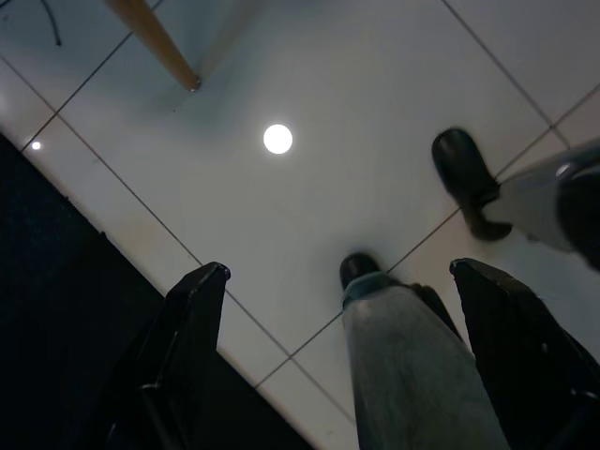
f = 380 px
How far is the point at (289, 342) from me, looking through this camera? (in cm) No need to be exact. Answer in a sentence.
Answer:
From the viewpoint of this photo, the point at (289, 342) is 66 centimeters away.
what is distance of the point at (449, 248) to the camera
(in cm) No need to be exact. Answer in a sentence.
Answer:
From the lens, the point at (449, 248) is about 64 centimeters away.
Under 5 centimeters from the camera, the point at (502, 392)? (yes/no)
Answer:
no
